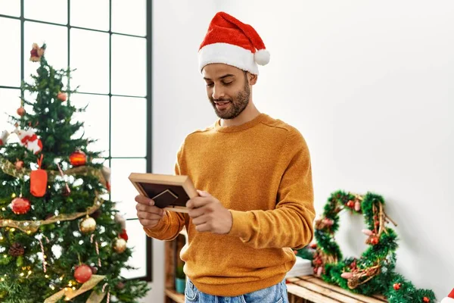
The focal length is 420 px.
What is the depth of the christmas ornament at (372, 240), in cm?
201.4
